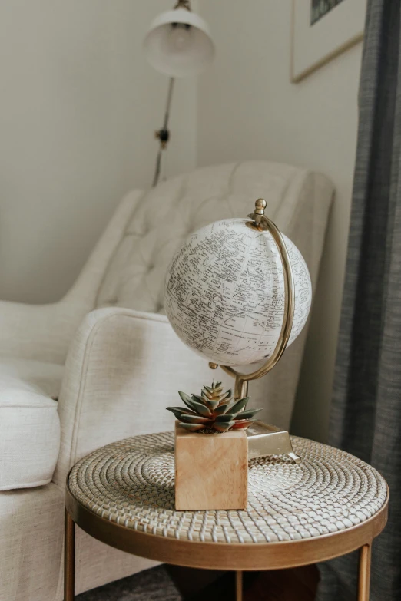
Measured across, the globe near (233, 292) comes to 19.9 centimeters.
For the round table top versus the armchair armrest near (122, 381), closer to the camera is the round table top.
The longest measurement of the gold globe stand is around 35.0 centimeters.
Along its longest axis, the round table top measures 38.2 centimeters.
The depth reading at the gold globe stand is 115.6 centimeters.
